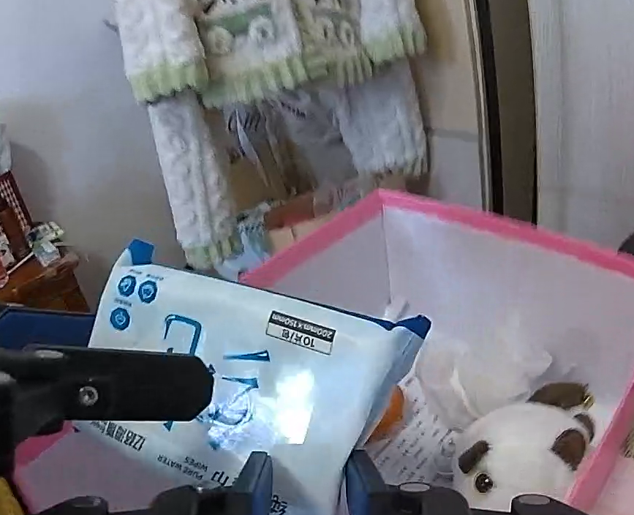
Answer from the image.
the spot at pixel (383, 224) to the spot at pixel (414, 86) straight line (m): 0.857
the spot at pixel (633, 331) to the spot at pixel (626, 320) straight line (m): 0.007
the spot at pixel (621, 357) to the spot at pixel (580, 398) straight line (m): 0.044
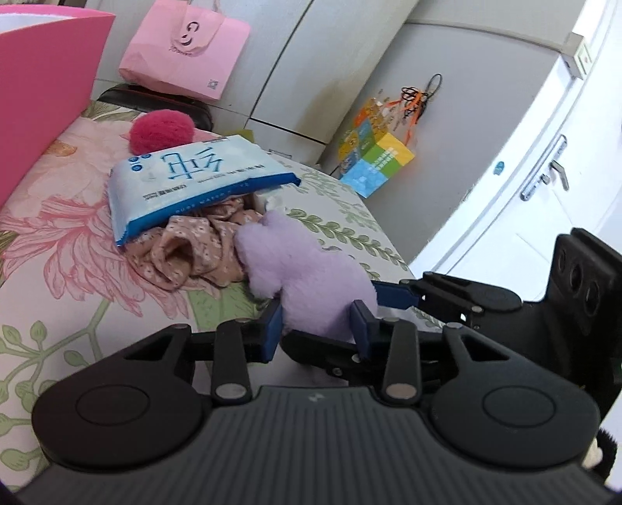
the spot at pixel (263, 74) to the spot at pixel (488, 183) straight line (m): 0.757
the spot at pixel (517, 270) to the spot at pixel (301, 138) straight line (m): 0.938
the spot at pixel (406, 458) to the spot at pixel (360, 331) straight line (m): 0.080
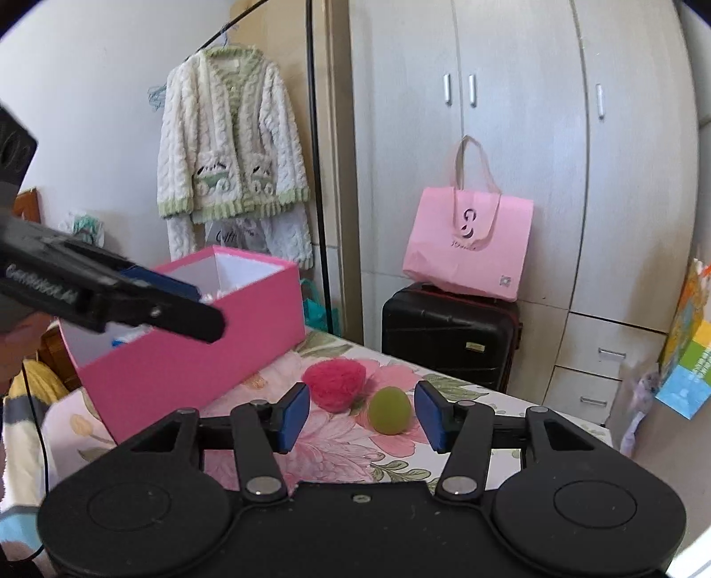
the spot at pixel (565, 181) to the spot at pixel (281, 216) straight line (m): 1.022
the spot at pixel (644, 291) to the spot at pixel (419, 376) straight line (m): 0.780
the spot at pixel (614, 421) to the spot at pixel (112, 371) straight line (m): 1.185
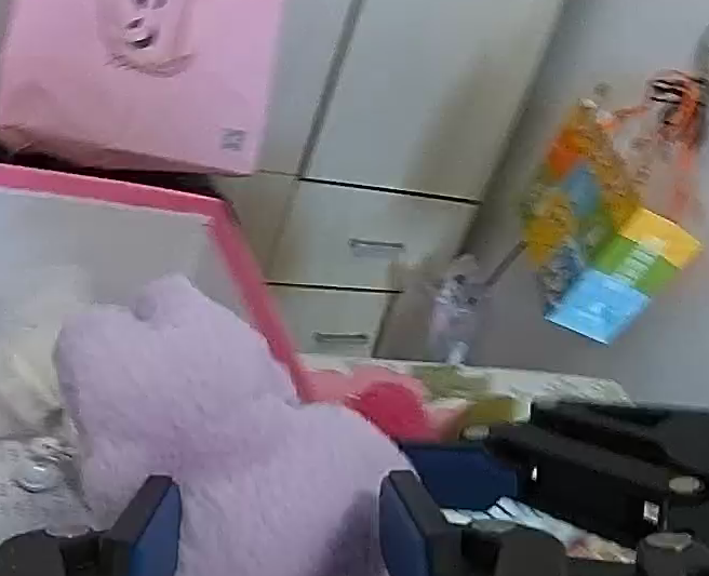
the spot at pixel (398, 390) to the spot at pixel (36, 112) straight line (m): 0.582
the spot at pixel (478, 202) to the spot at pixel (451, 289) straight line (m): 0.159
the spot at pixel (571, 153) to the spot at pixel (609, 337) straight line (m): 0.249
